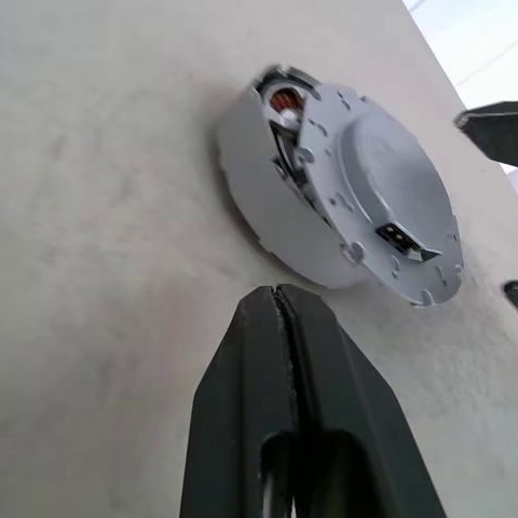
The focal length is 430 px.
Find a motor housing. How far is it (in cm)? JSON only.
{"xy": [245, 179], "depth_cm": 16.7}
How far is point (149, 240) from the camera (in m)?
0.14
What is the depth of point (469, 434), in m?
0.21
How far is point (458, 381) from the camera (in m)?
0.23
